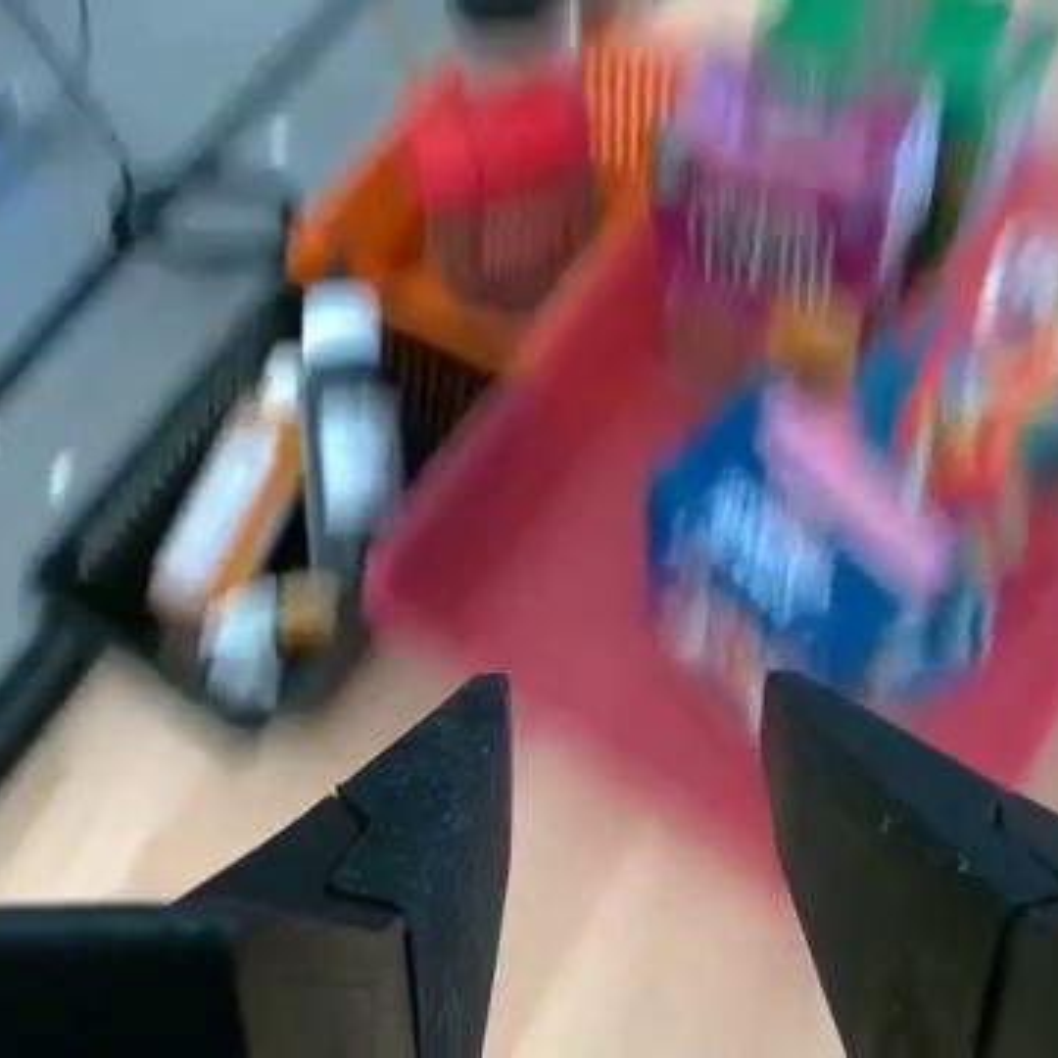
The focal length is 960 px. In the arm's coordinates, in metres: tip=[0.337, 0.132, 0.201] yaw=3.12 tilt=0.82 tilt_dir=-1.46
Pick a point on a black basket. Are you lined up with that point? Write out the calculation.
Black basket: pixel (95, 568)
Going straight down, the gripper lands at: (672, 898)
Gap right in the picture ≈ -0.194 m
Gap up in the picture ≈ 0.108 m
Picture right, in the arm's axes = (cos(yaw), sin(yaw)) = (cos(3.12), sin(3.12)) = (-1.000, 0.022)
Picture up, in the arm's axes = (-sin(yaw), cos(yaw)) = (-0.022, -1.000)
Move = gap right * picture right + gap up * picture up = -0.194 * (-1.000, 0.022) + 0.108 * (-0.022, -1.000) = (0.192, -0.112) m
New position = tip + move = (0.337, 0.132) + (0.192, -0.112) = (0.529, 0.020) m
Distance to move = sqrt(0.192^2 + (-0.112)^2) = 0.222 m
Lined up (within 0.02 m)? 0.222 >= 0.02, so no
